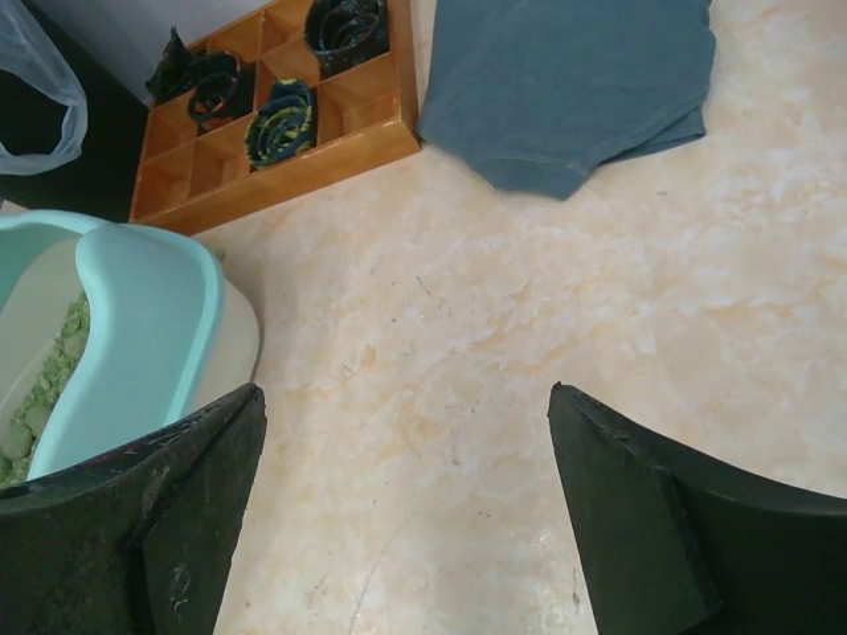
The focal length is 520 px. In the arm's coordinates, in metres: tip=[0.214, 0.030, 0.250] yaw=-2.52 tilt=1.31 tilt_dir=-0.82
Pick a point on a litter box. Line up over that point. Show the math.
Litter box: pixel (172, 343)
Spot straight below the gripper: (561, 481)
Error right in the picture ~ -0.265 m
Error up in the picture ~ 0.101 m
Picture right, in the arm's axes = (cos(yaw), sin(yaw)) = (cos(-2.52), sin(-2.52)) = (-0.813, -0.582)
Picture up, in the arm's axes = (-sin(yaw), cos(yaw)) = (0.582, -0.813)
Move = error right * picture right + error up * picture up = -0.265 * (-0.813, -0.582) + 0.101 * (0.582, -0.813) = (0.274, 0.072) m
Goal = tip + move = (0.214, 0.030) + (0.274, 0.072) = (0.488, 0.102) m
Distance to move = sqrt(0.274**2 + 0.072**2) = 0.283 m
Lined up before moving (within 0.02 m)? 0.283 >= 0.02, so no
